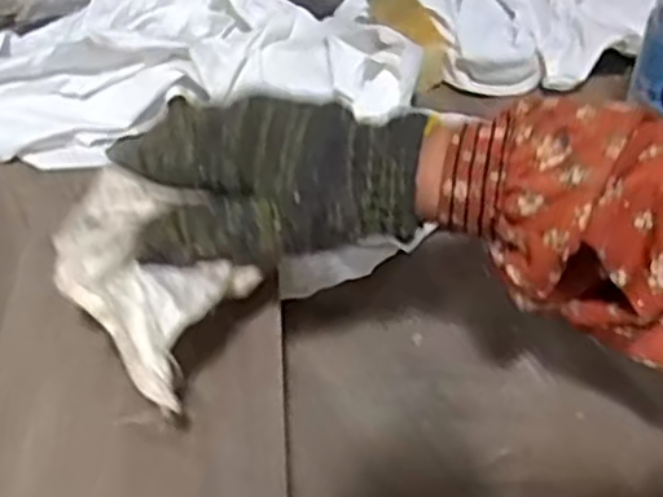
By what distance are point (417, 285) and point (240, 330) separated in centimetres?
13.7

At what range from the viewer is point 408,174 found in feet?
1.172

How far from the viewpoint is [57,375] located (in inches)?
16.34

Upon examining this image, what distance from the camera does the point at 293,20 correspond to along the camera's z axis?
0.628m

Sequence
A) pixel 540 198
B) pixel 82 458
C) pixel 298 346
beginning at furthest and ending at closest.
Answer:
pixel 298 346 → pixel 82 458 → pixel 540 198

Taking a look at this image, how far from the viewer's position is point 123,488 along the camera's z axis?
361 millimetres

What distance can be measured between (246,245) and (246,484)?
10.2 centimetres

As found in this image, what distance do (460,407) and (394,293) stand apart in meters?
0.081

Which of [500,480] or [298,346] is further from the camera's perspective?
[298,346]

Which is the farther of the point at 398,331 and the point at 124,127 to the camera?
the point at 124,127

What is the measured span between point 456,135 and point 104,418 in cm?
20.2

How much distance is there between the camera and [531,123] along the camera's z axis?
0.349 metres

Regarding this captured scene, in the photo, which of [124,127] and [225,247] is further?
[124,127]

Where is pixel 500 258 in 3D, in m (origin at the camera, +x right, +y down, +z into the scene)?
(0.076, 0.004, 0.374)

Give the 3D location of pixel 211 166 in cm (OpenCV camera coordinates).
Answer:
(-5.1, -3.5, 35.3)

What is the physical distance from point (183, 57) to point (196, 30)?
5.4 centimetres

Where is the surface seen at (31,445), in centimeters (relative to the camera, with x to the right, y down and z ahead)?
(-13.8, 9.0, 39.3)

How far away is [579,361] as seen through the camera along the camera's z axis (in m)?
0.477

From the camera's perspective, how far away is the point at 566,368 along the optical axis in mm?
475

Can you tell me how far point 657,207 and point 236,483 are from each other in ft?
0.680

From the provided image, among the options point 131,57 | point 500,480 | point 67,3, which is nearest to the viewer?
point 500,480

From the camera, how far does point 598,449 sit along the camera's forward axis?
444mm

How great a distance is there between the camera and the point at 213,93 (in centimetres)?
60.7
